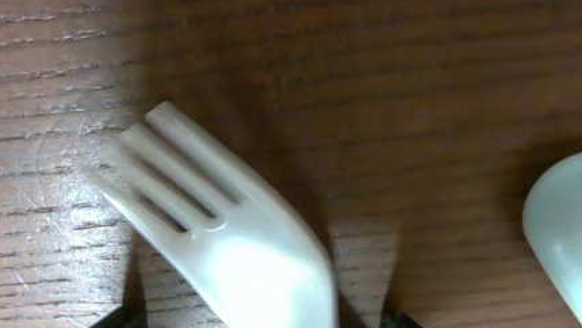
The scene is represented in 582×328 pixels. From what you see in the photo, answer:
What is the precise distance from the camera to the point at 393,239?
88 millimetres

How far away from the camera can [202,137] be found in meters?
0.076

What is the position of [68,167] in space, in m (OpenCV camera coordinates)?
(-0.042, 0.001, 0.079)

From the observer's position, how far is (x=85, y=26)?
0.070 meters

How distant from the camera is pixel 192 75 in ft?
0.244

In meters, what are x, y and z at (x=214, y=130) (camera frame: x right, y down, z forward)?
(-0.014, -0.006, 0.078)

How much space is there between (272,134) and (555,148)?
0.169ft

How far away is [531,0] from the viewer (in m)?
0.073

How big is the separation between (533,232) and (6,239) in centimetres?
10.4

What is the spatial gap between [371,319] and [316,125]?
0.046 m

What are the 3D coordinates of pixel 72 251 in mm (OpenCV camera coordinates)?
(-45, 18, 86)

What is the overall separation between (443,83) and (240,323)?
5.8cm

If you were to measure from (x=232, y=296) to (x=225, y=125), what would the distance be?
0.107 ft

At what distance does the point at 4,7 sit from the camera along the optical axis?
0.225 feet

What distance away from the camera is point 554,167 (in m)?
0.082

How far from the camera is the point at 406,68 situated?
0.250 ft

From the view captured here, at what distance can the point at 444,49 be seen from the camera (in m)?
0.075

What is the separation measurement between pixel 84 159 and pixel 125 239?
0.018 metres
